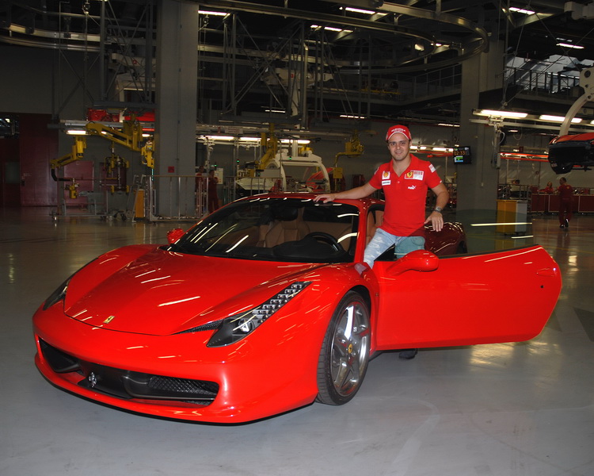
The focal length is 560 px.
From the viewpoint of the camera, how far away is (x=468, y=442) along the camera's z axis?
2820 millimetres

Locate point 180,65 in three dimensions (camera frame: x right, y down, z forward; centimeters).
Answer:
(-360, -535, 1742)

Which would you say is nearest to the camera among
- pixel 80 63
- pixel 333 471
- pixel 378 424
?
pixel 333 471

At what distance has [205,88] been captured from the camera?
2706 cm

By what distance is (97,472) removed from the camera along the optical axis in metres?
2.43

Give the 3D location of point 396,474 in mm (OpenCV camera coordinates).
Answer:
(440, 1046, 2484)

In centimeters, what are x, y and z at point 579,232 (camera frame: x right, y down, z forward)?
(869, -16, 1728)

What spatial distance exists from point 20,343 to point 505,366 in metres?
3.64

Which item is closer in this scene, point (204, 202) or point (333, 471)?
point (333, 471)

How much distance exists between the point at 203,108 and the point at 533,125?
18.2 metres

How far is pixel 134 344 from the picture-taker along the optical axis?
2.65 m

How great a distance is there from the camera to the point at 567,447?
2.79 metres

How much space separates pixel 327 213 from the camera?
4.07 meters

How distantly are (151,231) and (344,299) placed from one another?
12.0 metres

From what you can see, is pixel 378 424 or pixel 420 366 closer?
pixel 378 424

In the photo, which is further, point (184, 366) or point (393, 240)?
point (393, 240)

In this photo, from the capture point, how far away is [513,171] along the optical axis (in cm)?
3534

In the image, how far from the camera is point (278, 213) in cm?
423

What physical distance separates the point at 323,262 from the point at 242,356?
3.68ft

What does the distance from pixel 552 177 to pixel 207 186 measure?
27258 mm

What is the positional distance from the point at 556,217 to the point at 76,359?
2743cm

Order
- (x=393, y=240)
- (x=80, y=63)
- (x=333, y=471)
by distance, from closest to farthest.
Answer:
(x=333, y=471)
(x=393, y=240)
(x=80, y=63)

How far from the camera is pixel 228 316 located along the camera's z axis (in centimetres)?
276
